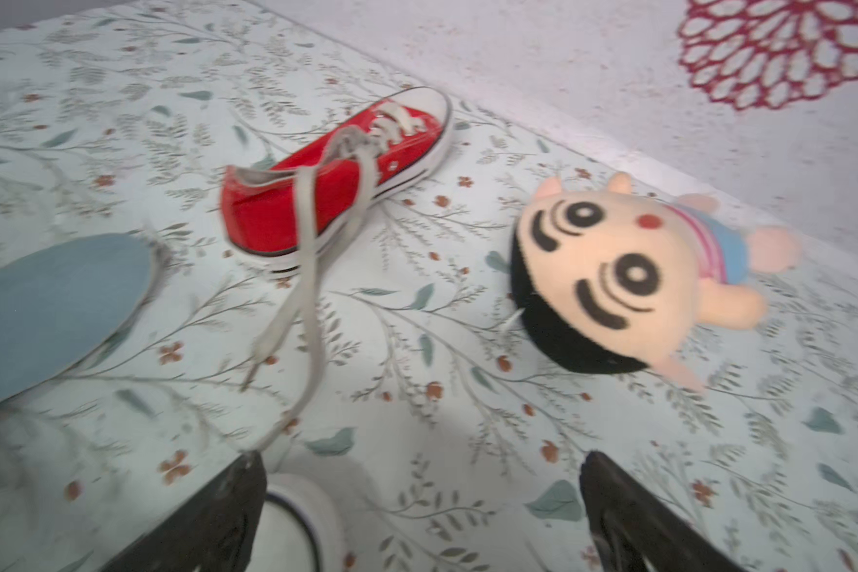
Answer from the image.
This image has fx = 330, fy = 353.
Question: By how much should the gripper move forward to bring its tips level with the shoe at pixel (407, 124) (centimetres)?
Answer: Something like 24.6 cm.

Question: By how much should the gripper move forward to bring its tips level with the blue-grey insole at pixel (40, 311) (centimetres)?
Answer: Something like 10.5 cm.

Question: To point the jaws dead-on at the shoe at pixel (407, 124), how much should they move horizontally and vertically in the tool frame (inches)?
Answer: Shift 0.7 in to the left and 3.1 in up.

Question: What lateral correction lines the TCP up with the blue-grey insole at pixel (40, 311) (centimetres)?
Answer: Just about 23.3 cm to the left.

